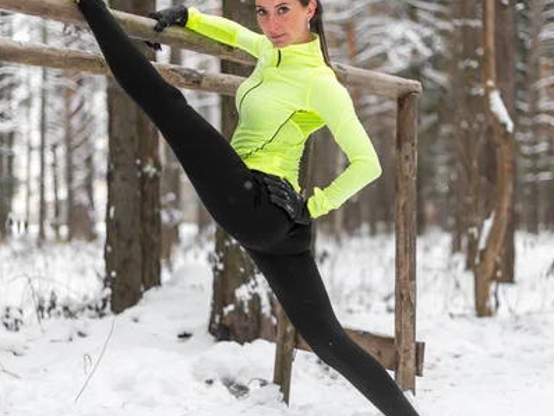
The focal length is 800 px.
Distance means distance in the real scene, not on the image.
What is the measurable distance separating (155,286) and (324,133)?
11.3 metres

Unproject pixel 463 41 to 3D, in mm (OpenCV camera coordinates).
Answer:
(2362, -2106, 10127)

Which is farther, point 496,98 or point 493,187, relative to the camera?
point 493,187

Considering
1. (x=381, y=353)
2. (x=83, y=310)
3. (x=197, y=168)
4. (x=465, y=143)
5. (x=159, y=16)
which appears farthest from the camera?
(x=465, y=143)

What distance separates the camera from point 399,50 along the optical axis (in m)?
18.1

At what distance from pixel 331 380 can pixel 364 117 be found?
626 inches

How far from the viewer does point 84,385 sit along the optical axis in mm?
4405

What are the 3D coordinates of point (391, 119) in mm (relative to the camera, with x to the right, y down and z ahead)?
(3078, -2383, 21570)

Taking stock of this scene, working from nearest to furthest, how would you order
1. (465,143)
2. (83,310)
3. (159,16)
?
(159,16) → (83,310) → (465,143)

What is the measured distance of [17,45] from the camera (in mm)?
3270

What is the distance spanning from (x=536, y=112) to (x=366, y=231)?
6.70m

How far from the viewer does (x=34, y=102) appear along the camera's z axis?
88.1 feet

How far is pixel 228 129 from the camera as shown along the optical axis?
566 centimetres

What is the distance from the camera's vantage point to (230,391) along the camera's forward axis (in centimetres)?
475

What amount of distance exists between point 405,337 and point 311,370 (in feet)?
3.21

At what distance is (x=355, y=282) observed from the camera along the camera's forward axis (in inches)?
408

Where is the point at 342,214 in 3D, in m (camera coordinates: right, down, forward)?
(1.87, 0.18, 22.82)

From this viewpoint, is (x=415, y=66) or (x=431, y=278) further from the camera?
(x=415, y=66)

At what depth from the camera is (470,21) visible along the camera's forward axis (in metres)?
10.0

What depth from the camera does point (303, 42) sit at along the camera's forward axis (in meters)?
3.17

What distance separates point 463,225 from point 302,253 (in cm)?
1138

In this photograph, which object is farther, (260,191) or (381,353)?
(381,353)

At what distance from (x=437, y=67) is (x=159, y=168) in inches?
477
